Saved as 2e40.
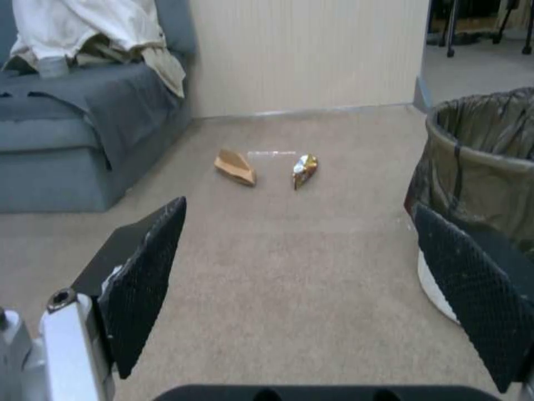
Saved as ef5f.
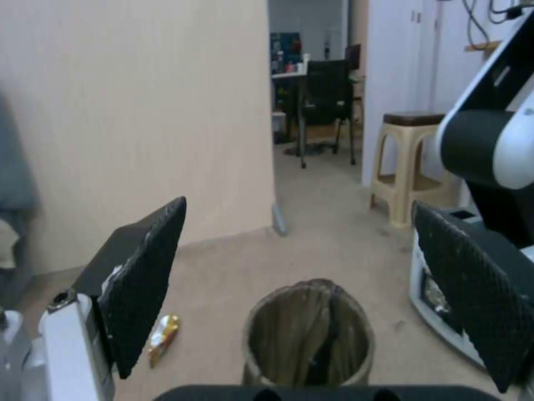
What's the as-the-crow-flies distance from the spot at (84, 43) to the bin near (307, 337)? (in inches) Approx. 51.1 inches.
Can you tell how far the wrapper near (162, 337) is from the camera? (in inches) Approx. 35.5 inches.
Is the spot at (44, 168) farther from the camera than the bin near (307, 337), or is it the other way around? The spot at (44, 168).
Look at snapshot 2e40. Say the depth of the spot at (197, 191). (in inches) Approx. 36.4 inches.
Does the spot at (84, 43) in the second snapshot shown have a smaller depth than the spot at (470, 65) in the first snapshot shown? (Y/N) Y.
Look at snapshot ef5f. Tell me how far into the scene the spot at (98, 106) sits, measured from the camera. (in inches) Approx. 49.3 inches.
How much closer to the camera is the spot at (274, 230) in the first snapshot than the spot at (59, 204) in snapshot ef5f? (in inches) 21.2 inches.
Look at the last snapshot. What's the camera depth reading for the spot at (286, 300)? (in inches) Approx. 25.6 inches.
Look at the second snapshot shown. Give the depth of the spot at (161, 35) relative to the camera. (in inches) Approx. 50.2 inches.
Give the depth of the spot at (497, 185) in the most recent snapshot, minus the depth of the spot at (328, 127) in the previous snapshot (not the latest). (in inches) -22.4 inches.
